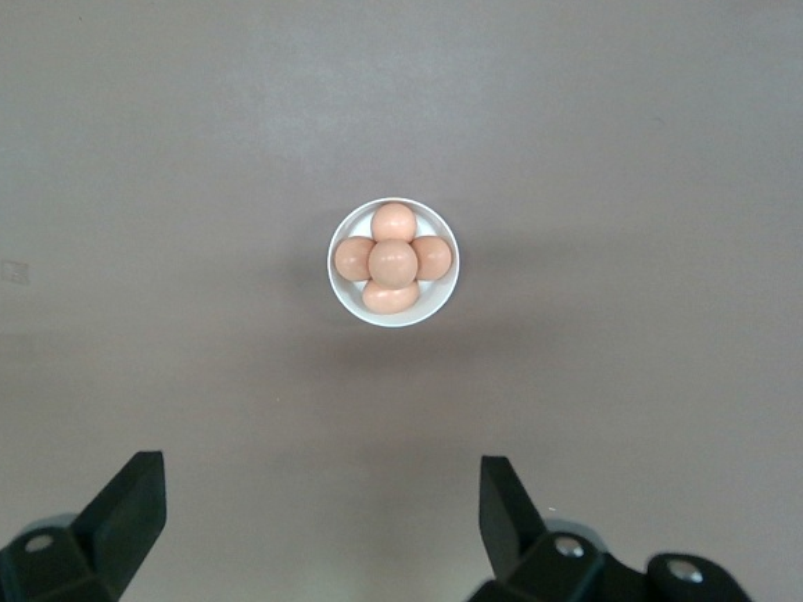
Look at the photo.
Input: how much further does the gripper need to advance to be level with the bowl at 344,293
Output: around 0.345m
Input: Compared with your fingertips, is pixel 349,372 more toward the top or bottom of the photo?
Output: top
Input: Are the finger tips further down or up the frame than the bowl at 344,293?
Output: down
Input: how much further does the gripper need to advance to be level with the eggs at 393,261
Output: around 0.318m
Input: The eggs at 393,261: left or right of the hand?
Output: right
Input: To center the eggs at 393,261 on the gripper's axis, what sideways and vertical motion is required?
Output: 0.041m right; 0.032m up
